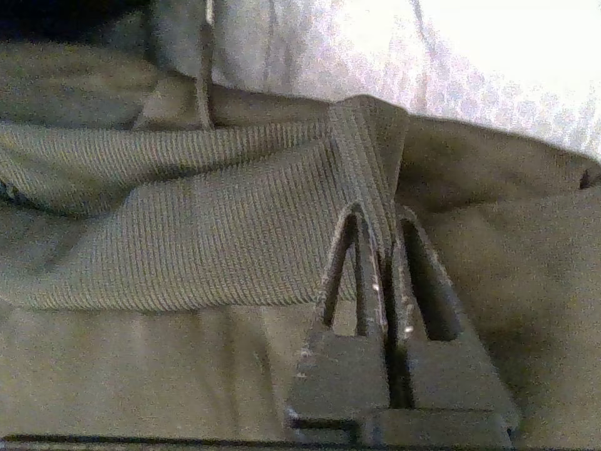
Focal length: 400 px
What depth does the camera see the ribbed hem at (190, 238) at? ~14.5 cm
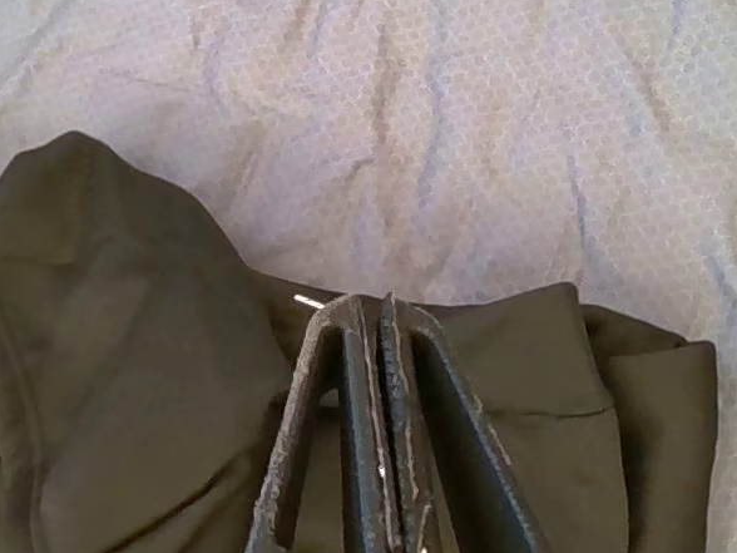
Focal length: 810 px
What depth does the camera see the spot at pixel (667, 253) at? ~42.7 cm
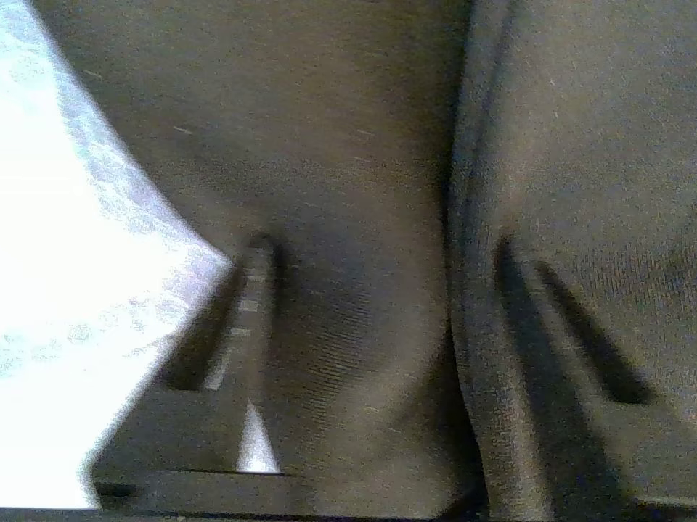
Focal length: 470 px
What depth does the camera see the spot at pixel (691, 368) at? ~11.5 cm
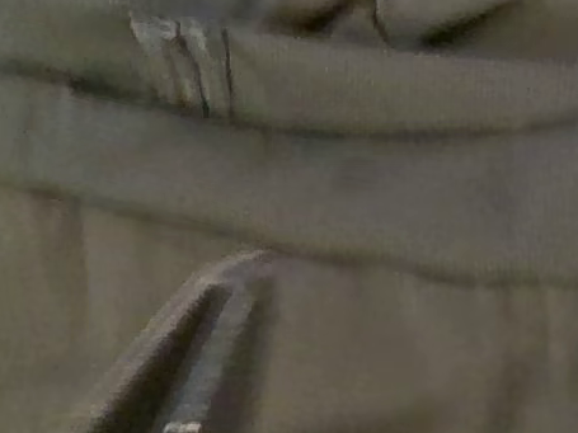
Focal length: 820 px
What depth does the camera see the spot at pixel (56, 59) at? ~34.0 cm
